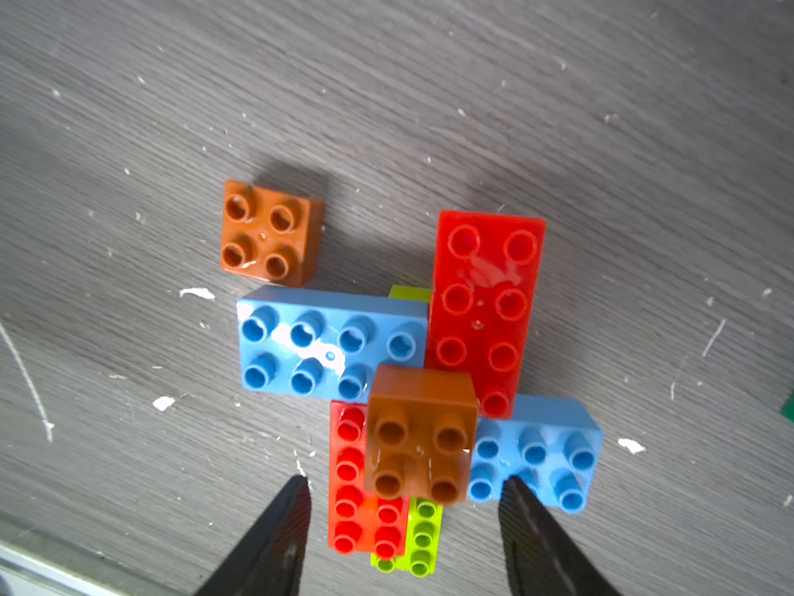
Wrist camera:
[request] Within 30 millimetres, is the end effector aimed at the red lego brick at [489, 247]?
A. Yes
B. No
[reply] B. No
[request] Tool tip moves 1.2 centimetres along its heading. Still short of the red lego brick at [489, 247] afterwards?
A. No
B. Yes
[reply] B. Yes
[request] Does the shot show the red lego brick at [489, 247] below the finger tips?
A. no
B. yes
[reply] A. no
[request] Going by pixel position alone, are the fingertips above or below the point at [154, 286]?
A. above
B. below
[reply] B. below
